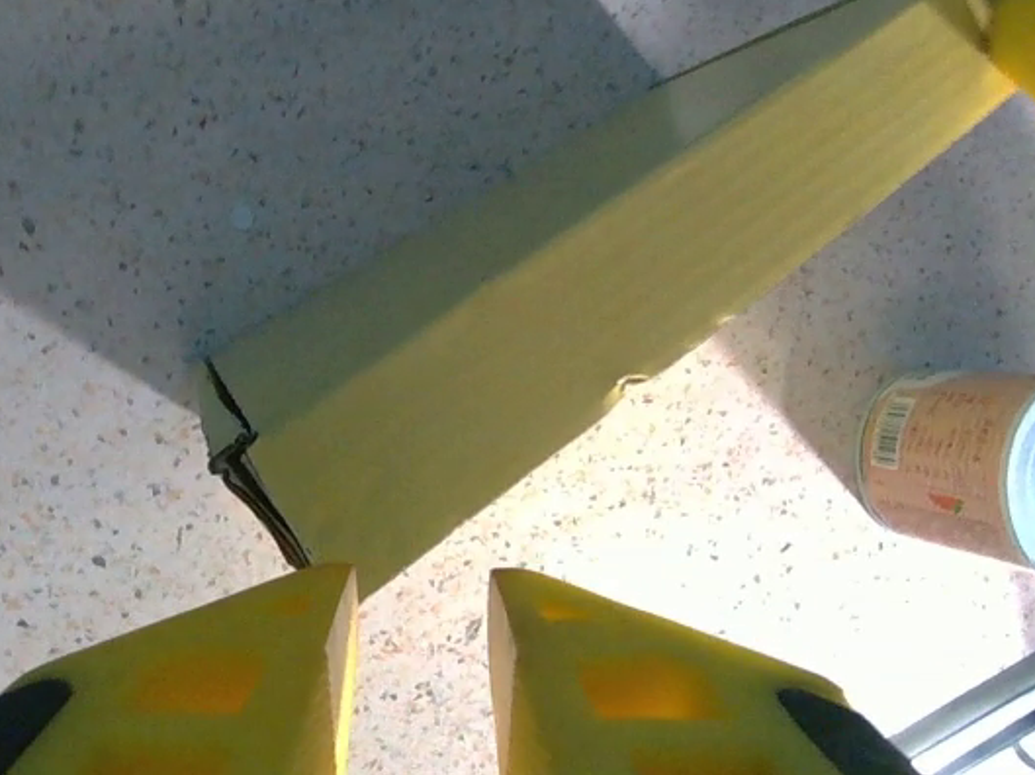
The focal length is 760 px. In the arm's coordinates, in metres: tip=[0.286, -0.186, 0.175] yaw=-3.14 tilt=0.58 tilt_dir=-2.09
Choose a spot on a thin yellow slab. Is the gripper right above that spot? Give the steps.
Thin yellow slab: pixel (396, 402)
Going straight down, the gripper lands at: (363, 545)
Error right in the image ≈ 0.006 m
Error up in the image ≈ 0.023 m
Image right, in the arm's axes = (cos(yaw), sin(yaw)) = (cos(-3.14), sin(-3.14)) = (-1.000, -0.002)
Image up, in the arm's axes = (-sin(yaw), cos(yaw)) = (0.002, -1.000)
Move = error right * image right + error up * image up = 0.006 * (-1.000, -0.002) + 0.023 * (0.002, -1.000) = (-0.006, -0.023) m
Goal = tip + move = (0.286, -0.186) + (-0.006, -0.023) = (0.280, -0.209) m
Length of the move = sqrt((-0.006)^2 + (-0.023)^2) = 0.024 m
Lined up (within 0.02 m)? 0.024 >= 0.02, so no
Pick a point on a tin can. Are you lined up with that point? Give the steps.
Tin can: pixel (947, 441)
Going straight down, the gripper lands at: (363, 545)
Error right in the image ≈ 0.241 m
Error up in the image ≈ -0.002 m
Image right, in the arm's axes = (cos(yaw), sin(yaw)) = (cos(-3.14), sin(-3.14)) = (-1.000, -0.002)
Image up, in the arm's axes = (-sin(yaw), cos(yaw)) = (0.002, -1.000)
Move = error right * image right + error up * image up = 0.241 * (-1.000, -0.002) + (-0.002) * (0.002, -1.000) = (-0.241, 0.002) m
Goal = tip + move = (0.286, -0.186) + (-0.241, 0.002) = (0.045, -0.184) m
Length of the move = sqrt((-0.241)^2 + 0.002^2) = 0.241 m
Lined up (within 0.02 m)? 0.241 >= 0.02, so no
